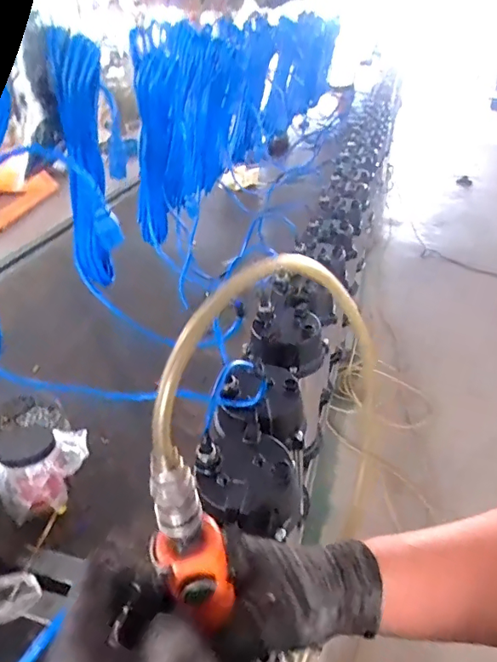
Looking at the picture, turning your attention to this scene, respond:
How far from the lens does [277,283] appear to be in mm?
879

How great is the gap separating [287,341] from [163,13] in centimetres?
90.5

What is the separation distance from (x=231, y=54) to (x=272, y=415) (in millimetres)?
892

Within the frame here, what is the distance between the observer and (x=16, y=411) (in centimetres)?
94.7

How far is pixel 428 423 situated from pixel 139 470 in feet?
5.380

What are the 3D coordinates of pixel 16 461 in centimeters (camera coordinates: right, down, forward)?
(-34.6, 19.5, 72.6)

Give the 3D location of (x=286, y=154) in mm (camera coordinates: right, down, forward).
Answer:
(158, -739, 2034)

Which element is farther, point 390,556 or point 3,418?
point 3,418

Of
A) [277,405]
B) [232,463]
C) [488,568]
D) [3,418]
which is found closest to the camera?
[488,568]

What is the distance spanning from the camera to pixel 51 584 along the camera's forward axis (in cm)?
69.1

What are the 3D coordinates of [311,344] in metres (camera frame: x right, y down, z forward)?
(0.098, 0.021, 0.758)

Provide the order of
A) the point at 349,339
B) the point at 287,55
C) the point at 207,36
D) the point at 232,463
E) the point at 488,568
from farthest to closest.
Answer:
the point at 349,339 → the point at 287,55 → the point at 207,36 → the point at 232,463 → the point at 488,568

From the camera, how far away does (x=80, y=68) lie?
0.601 metres

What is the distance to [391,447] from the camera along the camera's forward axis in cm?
209.3

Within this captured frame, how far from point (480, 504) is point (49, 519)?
181.7 cm

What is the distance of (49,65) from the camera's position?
602 millimetres

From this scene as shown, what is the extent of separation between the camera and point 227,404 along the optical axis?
62.8cm

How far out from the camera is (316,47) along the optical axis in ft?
5.974

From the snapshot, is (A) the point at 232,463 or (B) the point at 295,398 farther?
(B) the point at 295,398

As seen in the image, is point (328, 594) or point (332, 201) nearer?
point (328, 594)

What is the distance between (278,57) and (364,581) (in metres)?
1.605

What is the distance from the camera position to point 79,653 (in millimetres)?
225

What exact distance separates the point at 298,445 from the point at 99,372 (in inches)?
26.21
